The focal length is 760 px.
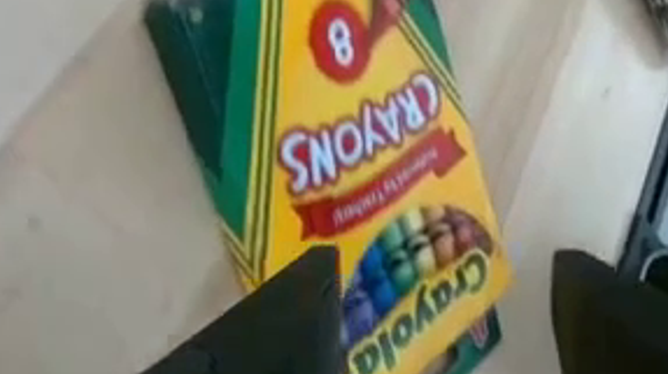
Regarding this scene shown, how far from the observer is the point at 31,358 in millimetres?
126

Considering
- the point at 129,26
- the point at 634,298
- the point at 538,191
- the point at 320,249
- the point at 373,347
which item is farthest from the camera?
the point at 538,191

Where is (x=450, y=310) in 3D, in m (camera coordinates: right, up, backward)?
(0.029, -0.030, -0.186)

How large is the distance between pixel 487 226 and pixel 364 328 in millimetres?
50

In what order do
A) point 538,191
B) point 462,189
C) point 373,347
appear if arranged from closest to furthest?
point 373,347
point 462,189
point 538,191

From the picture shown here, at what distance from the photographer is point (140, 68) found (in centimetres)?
13.9

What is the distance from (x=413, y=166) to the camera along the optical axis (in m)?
0.177

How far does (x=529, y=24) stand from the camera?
232mm

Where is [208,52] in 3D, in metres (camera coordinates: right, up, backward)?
(-0.023, 0.025, -0.139)

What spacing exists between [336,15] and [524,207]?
9.7 cm

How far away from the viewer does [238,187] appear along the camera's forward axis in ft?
0.478

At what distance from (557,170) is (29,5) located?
0.557ft

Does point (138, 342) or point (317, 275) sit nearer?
point (317, 275)

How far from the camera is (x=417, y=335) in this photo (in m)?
0.178

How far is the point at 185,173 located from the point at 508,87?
4.50 inches

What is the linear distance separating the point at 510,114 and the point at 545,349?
0.241ft

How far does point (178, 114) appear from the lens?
145mm

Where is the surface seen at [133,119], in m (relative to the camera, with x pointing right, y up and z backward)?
(-0.036, 0.012, -0.139)

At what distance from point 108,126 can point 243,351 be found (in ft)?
0.237

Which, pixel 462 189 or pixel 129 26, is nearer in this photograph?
pixel 129 26

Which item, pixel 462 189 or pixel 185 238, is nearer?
pixel 185 238

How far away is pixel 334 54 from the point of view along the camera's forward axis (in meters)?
0.161

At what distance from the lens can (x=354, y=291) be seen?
0.164 metres
